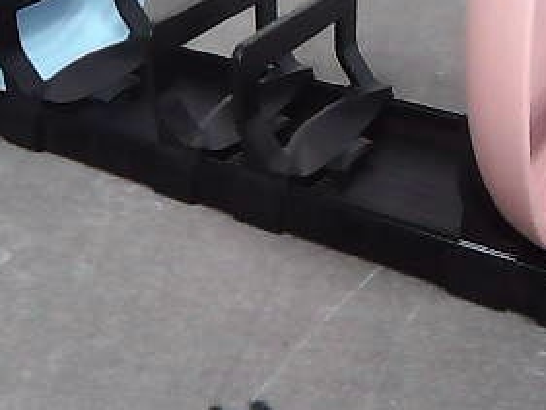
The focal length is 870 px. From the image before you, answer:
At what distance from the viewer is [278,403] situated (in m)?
0.294

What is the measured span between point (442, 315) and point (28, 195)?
7.76 inches

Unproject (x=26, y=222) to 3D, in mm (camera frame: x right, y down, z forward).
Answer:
(-110, 8, 385)

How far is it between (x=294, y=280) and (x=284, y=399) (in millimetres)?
68

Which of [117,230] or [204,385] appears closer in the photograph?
[204,385]

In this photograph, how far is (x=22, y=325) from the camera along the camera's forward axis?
325 mm

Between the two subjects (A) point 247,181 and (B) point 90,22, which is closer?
(A) point 247,181

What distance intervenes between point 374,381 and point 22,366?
124 mm

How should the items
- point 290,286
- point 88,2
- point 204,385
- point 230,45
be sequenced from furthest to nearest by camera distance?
point 230,45, point 88,2, point 290,286, point 204,385

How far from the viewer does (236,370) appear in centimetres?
30.6

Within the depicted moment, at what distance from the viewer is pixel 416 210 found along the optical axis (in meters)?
0.392

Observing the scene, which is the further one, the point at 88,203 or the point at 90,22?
the point at 90,22

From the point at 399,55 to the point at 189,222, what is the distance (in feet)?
0.744

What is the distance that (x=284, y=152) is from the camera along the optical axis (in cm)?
38.1

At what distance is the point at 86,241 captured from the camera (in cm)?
37.3

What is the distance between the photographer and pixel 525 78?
0.835 ft

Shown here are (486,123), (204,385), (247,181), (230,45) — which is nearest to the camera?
(486,123)

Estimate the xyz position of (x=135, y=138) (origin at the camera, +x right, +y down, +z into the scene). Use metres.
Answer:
(-0.064, -0.031, 0.405)

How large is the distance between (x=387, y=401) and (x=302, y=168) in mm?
128

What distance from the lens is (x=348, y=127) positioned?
1.387 feet

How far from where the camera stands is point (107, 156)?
0.419 metres

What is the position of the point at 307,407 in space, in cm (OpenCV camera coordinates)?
(1.2, 6.8, 29.2)

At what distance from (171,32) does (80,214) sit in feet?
0.300
